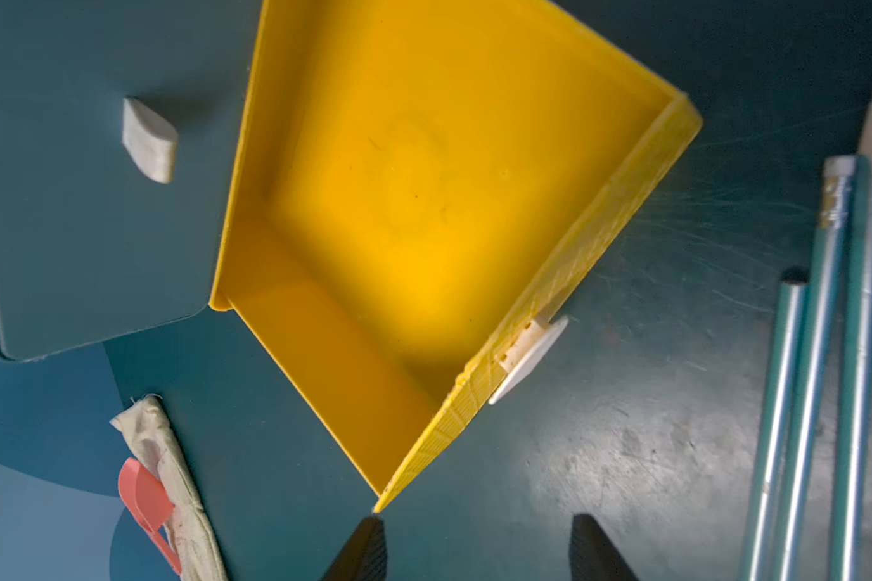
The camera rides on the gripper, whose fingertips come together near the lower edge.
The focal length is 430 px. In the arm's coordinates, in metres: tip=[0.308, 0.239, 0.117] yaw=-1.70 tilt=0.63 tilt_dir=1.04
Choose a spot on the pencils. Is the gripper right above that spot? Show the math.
Pencils: pixel (860, 370)
Going straight down, the gripper lands at: (620, 393)
Offset right in the picture ≈ 0.072 m
Offset up in the picture ≈ 0.025 m
Picture right, in the arm's axes = (cos(yaw), sin(yaw)) = (cos(-1.70), sin(-1.70)) = (-0.129, -0.992)
Picture up, in the arm's axes = (-sin(yaw), cos(yaw)) = (0.992, -0.129)
Move = offset right * picture right + offset up * picture up = 0.072 * (-0.129, -0.992) + 0.025 * (0.992, -0.129) = (0.016, -0.075) m
New position = tip + move = (0.308, 0.239) + (0.016, -0.075) = (0.324, 0.164) m
Length of the move = sqrt(0.016^2 + (-0.075)^2) = 0.077 m
Lined up (within 0.02 m)? 0.077 >= 0.02, so no
